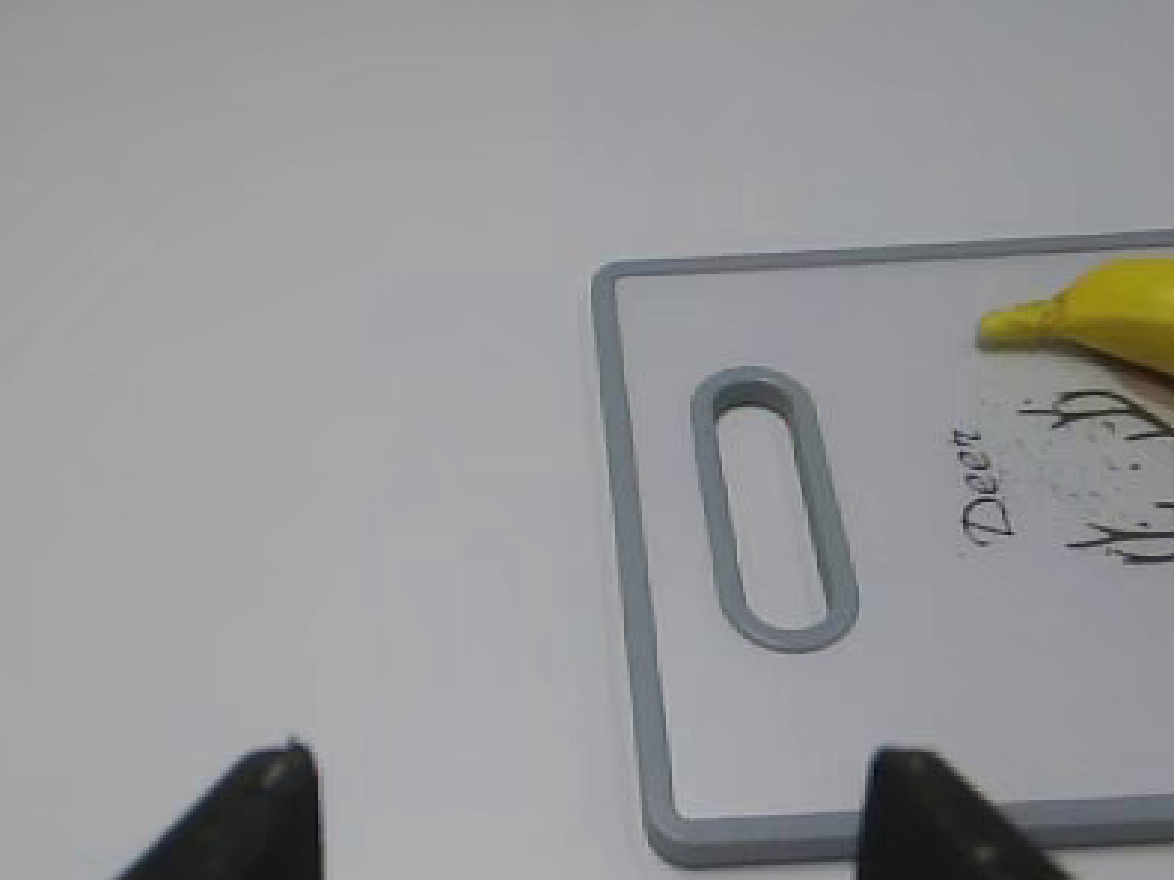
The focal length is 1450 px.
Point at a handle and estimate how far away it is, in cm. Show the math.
Pixel: (741, 387)
Opposite edges: (707, 525), (834, 495)
Size in pixels = sqrt((834 - 707)**2 + (525 - 495)**2) = 130 px
Real size ~ 4.0 cm
Distance from the camera = focal length * real size / size in pixels = 1450 * 4.0 / 130 = 44.6 cm
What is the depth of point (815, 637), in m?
0.405
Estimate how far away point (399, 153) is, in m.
0.575
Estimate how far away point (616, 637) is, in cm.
41.6
